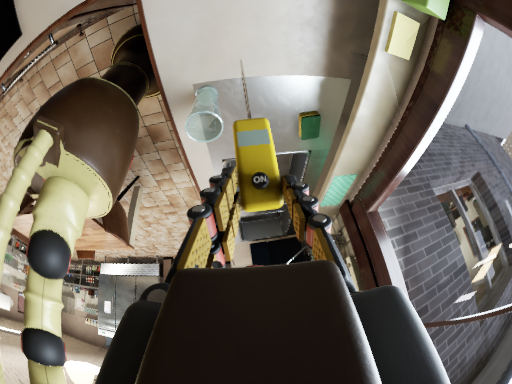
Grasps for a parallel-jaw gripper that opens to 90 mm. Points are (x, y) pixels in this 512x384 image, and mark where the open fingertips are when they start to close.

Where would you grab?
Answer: [[295, 119], [321, 114]]

